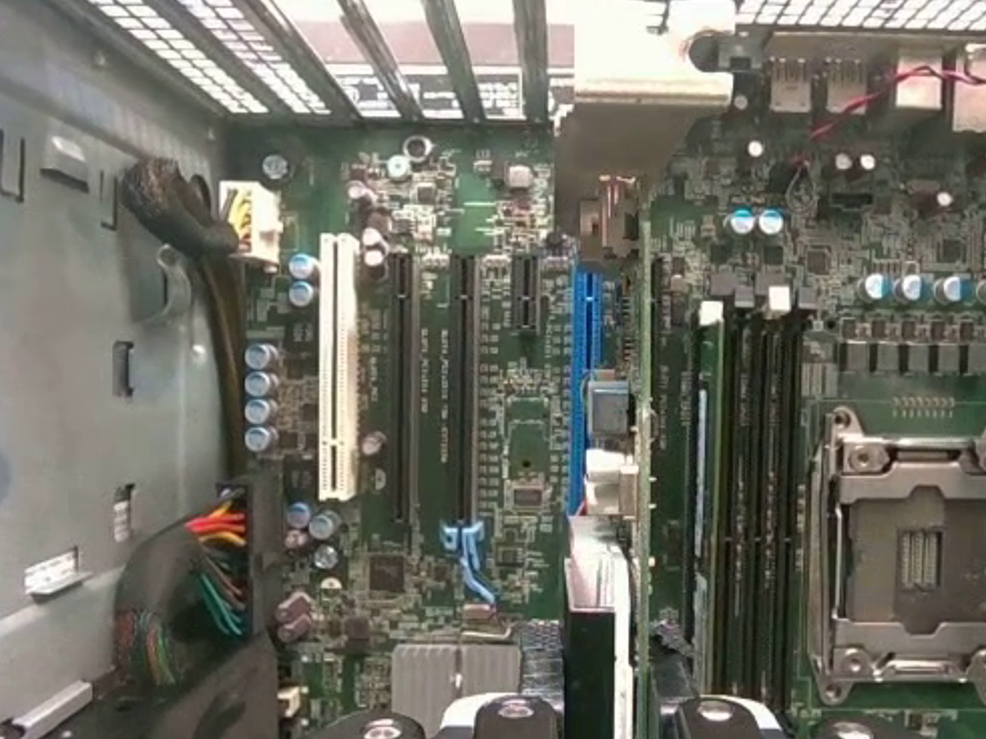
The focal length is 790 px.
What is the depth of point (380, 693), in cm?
27.1
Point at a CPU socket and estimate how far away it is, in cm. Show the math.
Location: (916, 583)
Edge pixels: (916, 681), (922, 439)
Size in pixels = sqrt((922 - 916)^2 + (681 - 439)^2) = 242 px
Real size: about 8.3 cm
Depth = focal length * real size / size in pixels = 790 * 8.3 / 242 = 27.1 cm
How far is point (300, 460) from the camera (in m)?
0.266
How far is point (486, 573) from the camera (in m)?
0.270
